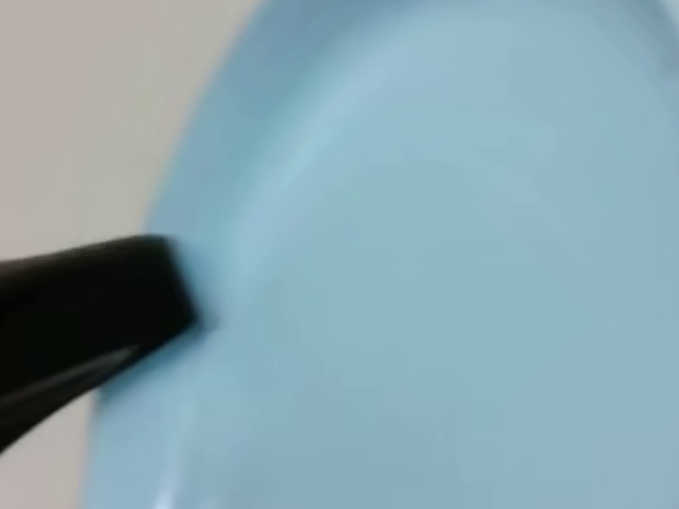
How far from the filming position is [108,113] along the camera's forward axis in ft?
2.25

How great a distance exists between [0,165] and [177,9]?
17.4cm

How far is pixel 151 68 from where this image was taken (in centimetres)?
66.5

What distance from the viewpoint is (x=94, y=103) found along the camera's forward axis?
687 mm

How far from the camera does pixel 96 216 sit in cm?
70.7

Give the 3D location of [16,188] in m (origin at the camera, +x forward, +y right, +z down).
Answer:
(0.726, -0.216, -0.044)

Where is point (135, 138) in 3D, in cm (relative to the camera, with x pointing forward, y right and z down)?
(68.2, -12.8, -7.2)

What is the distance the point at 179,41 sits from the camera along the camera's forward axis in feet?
2.14

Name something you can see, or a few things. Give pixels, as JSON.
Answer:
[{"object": "round light-blue plastic plate", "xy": [503, 322]}]

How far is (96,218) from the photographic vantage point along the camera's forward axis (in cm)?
70.8

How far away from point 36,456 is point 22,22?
30.0 cm

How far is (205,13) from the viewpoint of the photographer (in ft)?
2.11

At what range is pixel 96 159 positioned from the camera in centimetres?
69.7
